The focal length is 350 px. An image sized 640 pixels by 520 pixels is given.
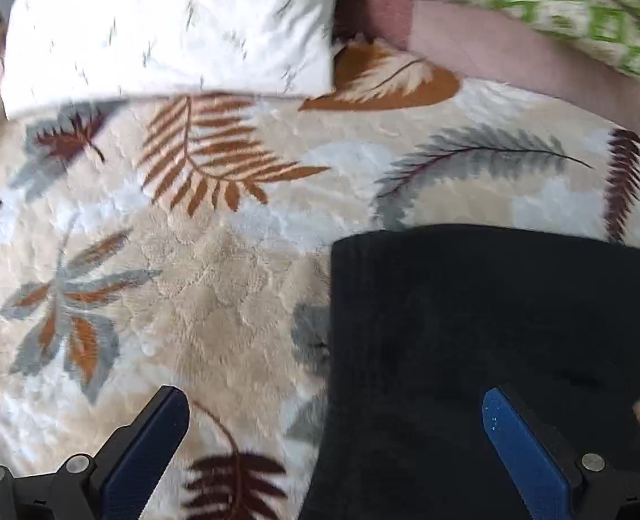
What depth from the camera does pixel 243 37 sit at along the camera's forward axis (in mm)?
248

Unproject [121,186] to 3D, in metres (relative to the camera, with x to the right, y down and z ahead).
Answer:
(-0.166, -0.064, 0.257)

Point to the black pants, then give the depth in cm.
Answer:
[465,368], 18.2 cm

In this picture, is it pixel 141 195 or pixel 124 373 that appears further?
pixel 141 195

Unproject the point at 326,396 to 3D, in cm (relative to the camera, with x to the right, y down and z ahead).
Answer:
(0.3, 8.1, 19.8)

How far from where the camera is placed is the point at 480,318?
19.6 centimetres

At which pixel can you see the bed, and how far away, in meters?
(216, 277), 0.226 meters

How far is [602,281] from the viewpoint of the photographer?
216mm

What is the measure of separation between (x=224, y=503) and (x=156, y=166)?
0.838ft

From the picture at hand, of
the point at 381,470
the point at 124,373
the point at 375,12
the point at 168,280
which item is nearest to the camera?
the point at 381,470

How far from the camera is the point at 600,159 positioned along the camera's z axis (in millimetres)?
286

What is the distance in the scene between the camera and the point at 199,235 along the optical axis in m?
0.238

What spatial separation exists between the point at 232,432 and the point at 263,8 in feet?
1.034

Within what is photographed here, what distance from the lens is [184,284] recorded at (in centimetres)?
22.3

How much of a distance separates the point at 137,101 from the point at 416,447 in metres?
0.373

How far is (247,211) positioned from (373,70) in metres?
0.196

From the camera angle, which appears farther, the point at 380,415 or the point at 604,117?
the point at 604,117

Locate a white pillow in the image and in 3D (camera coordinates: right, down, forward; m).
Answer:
[170, 9], at (-0.129, -0.217, 0.223)

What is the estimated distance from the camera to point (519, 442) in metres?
0.077

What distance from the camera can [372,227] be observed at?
0.801 ft
